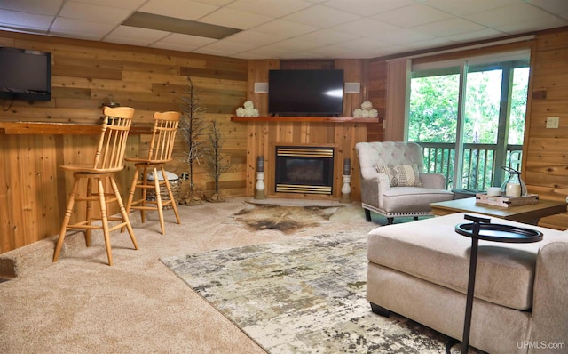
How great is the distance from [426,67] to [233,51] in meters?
2.64

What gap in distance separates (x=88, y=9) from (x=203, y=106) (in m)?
2.31

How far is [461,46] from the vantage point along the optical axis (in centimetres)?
486

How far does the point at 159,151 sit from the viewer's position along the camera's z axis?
5008mm

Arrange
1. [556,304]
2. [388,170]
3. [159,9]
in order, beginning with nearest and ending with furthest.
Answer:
[556,304], [159,9], [388,170]

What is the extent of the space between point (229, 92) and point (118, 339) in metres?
4.75

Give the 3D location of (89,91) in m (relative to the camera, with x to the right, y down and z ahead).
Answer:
(-2.46, -1.08, 5.02)

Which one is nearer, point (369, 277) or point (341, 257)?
point (369, 277)

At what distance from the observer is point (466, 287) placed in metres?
1.68

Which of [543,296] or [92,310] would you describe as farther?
[92,310]

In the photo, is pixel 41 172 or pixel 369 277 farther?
pixel 41 172

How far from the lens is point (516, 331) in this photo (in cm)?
155

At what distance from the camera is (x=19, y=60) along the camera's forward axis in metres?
4.43

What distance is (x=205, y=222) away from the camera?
14.3 feet

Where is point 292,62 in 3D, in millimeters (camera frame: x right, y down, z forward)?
(130, -1753, 6109)

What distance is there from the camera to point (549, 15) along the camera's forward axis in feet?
11.9

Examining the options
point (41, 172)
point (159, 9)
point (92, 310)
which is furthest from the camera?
point (159, 9)

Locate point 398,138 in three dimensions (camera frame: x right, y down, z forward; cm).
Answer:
(160, -54, 556)

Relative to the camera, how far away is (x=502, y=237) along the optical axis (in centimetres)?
148

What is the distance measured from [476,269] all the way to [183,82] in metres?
4.99

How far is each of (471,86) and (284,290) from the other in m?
4.50

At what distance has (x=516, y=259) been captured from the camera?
5.24ft

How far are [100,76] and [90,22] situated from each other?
40.7 inches
